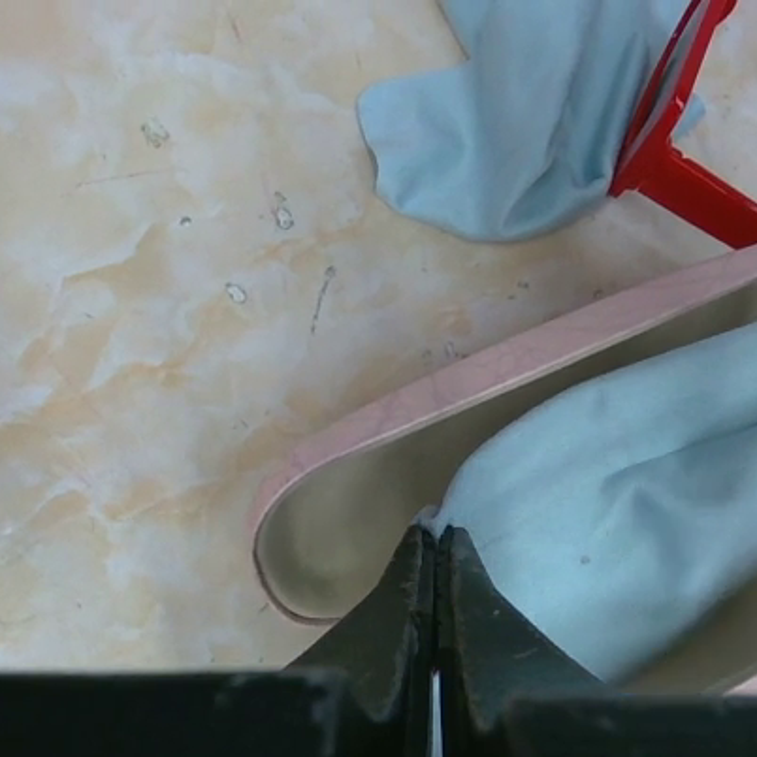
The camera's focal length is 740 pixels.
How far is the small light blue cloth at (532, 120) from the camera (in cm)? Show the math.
Physical size ≈ 7.4 cm
Opposite edges: (360, 120), (628, 120)
Size in the image = 628 − 360 = 268 px
Distance from the camera = focal length × physical size / size in the image = 740 × 7.4 / 268 = 20.4 cm
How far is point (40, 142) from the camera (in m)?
0.18
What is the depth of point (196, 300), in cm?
18.9
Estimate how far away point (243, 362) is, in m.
0.19
